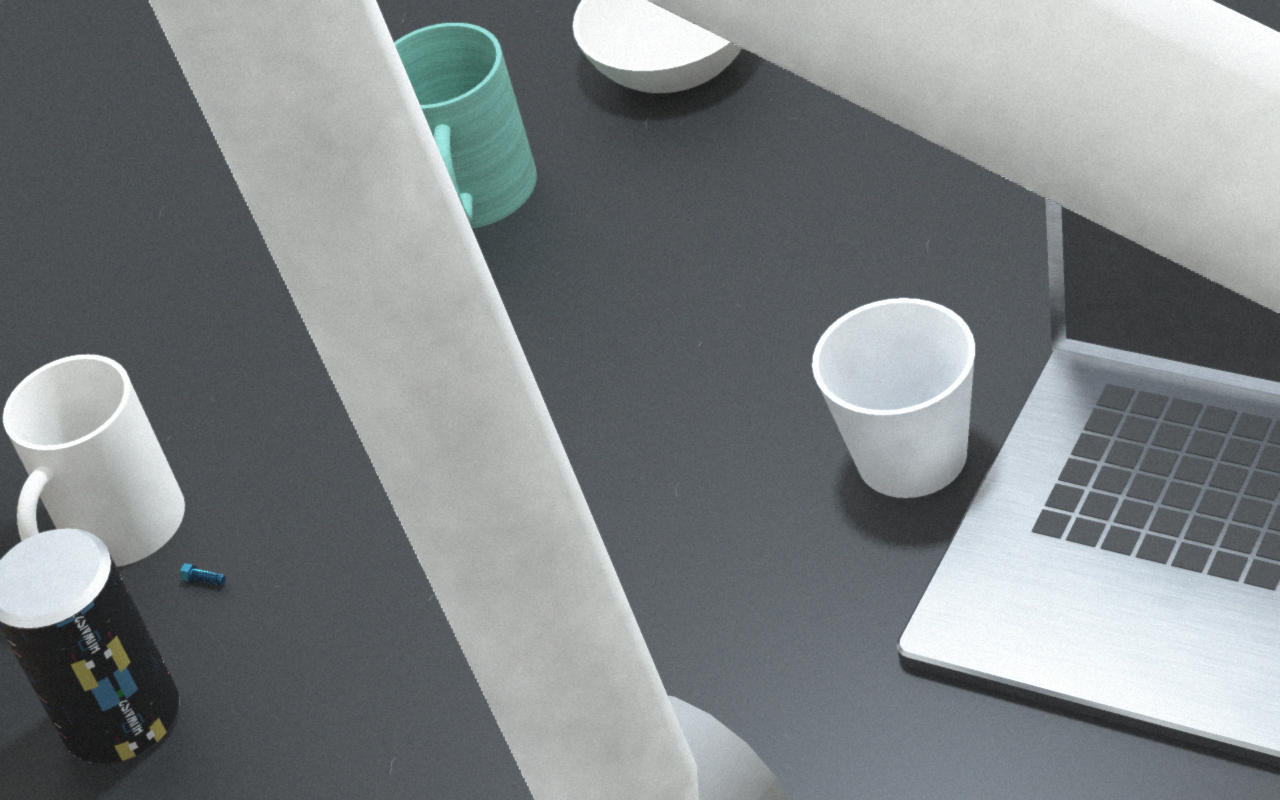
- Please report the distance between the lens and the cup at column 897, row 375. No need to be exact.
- I'd say 5ft.
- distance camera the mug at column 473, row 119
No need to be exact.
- It's 5ft away.
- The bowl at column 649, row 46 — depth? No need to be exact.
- Looks like 6ft.
